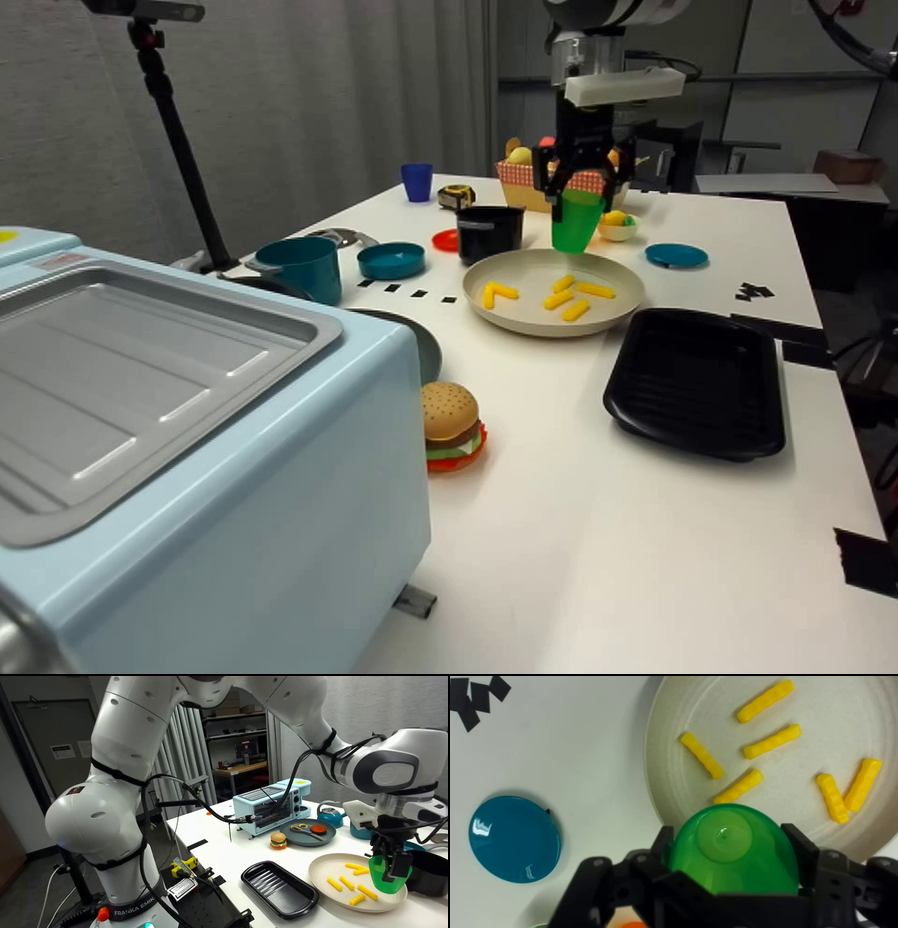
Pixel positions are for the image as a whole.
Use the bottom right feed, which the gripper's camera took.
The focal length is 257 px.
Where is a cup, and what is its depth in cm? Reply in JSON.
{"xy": [724, 835], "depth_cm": 14.6}
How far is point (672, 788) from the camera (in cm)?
25.0
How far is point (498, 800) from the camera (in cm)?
26.4
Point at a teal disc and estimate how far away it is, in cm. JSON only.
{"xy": [514, 839], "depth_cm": 27.6}
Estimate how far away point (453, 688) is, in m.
0.251
